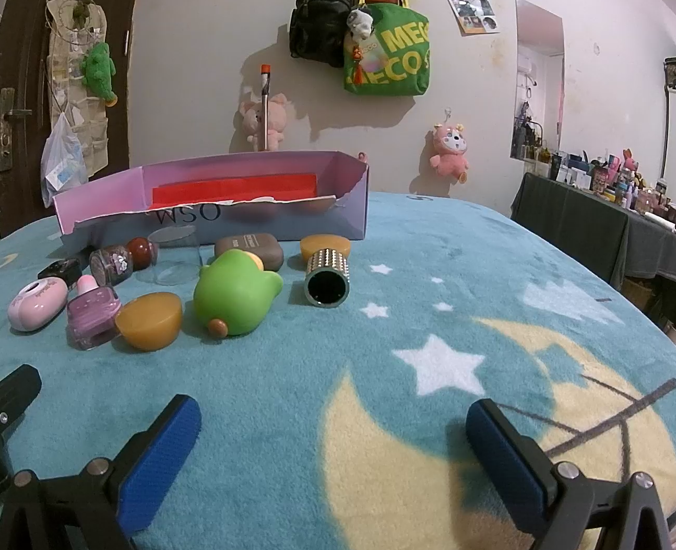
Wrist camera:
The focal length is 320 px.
Camera distance of the spot at column 182, row 142, in centimeters? Answer in a sentence.
Measured from the camera, the spot at column 182, row 142 is 121.0 cm away.
Depth of the spot at column 579, row 347 from the viewer, in centimeters? Answer in a sentence.
Along the camera's viewing axis, the spot at column 579, row 347 is 14.6 cm out.
Work out whether the spot at column 330, row 537 or the spot at column 573, row 152 is the more distant one. Answer in a sentence.
Between the spot at column 573, row 152 and the spot at column 330, row 537, the one that lies farther from the camera is the spot at column 573, row 152.
Determine whether the spot at column 513, row 101 is positioned farther from the camera than the spot at column 594, row 269. (yes/no)
yes
Range to the spot at column 85, row 296, in centimeters? Answer in a sentence.
The spot at column 85, row 296 has a depth from the camera of 14.5 cm.
